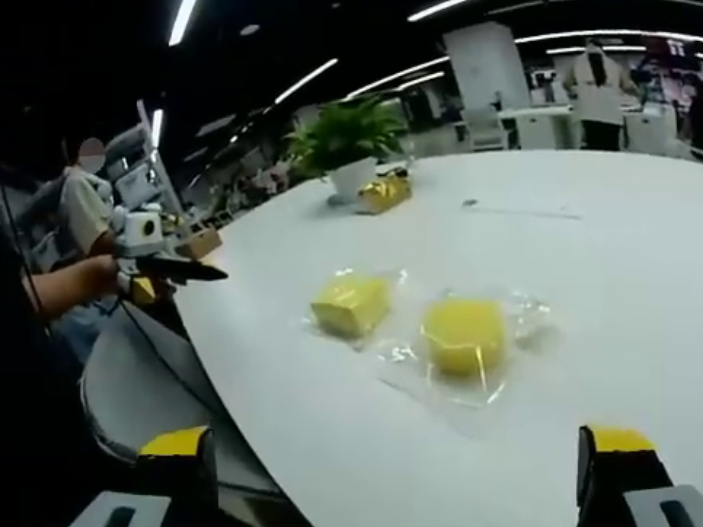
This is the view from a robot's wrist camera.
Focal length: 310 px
width of the yellow silicone block seen at column 462, row 328 ... 2.8 in
Distance (the yellow silicone block seen at column 462, row 328, the potted plant seen at column 339, row 149) ... 29.6 in
